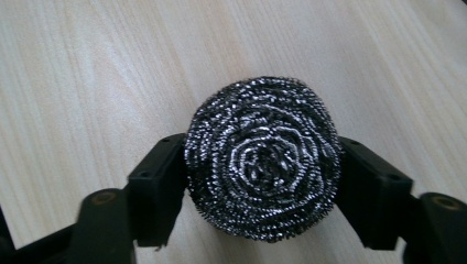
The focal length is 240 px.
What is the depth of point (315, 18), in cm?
11.9
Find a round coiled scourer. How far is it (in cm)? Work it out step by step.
Location: (263, 151)
Edge pixels: (258, 238), (266, 77)
Size in pixels = sqrt((266 - 258)**2 + (238 - 77)**2) = 161 px
True size ~ 5.2 cm
Distance from the camera = focal length * true size / size in pixels = 240 * 5.2 / 161 = 7.8 cm
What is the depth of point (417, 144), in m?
0.12
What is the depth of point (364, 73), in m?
0.12
